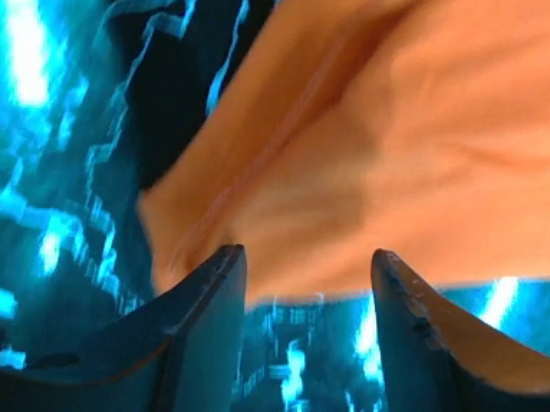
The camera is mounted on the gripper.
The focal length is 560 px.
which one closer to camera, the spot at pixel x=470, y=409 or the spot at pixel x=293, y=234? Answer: spot at pixel x=470, y=409
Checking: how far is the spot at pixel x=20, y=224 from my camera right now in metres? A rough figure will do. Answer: 0.15
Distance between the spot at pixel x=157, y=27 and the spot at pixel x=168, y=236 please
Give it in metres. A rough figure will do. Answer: 0.06
